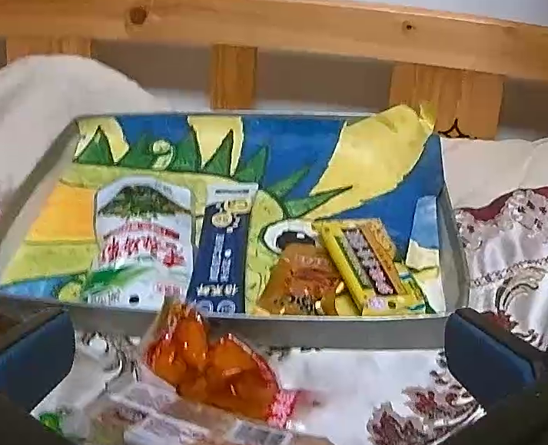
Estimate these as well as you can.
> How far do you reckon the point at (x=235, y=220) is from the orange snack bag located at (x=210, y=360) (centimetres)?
Estimated: 15.4 centimetres.
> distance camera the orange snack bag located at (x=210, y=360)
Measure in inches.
The depth is 12.9 inches.
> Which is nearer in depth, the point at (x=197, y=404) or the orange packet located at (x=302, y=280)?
The point at (x=197, y=404) is closer to the camera.
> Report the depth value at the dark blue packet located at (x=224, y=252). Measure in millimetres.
Approximately 429 millimetres.
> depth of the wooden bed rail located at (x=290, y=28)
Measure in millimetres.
Roughly 558 millimetres.
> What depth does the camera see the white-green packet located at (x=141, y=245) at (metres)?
0.422 metres or so.
